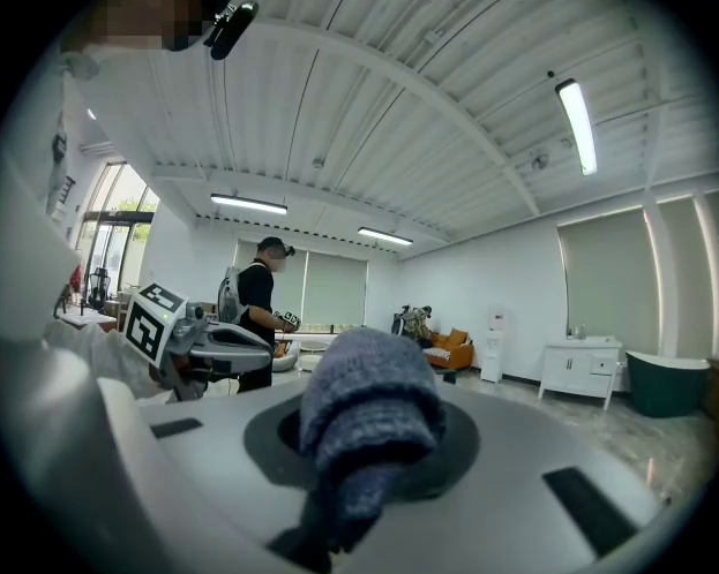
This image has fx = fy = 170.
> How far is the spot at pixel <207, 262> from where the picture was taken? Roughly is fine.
3.2 metres.
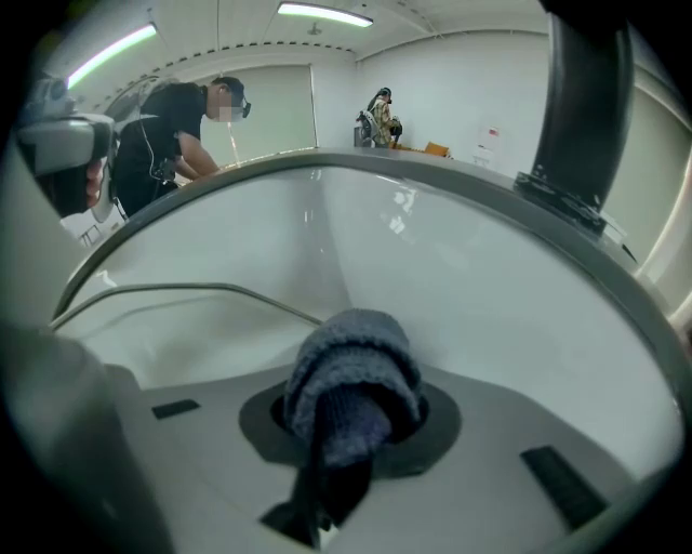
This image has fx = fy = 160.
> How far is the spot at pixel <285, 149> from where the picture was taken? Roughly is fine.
2.8 metres.
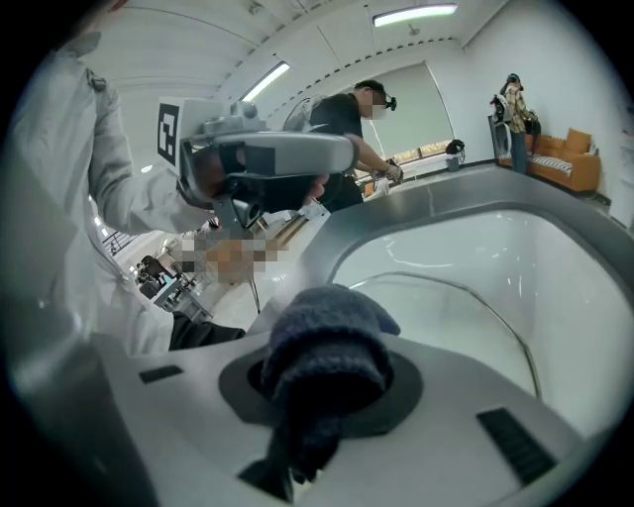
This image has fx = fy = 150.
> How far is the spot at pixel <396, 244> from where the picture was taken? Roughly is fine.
0.2 metres.
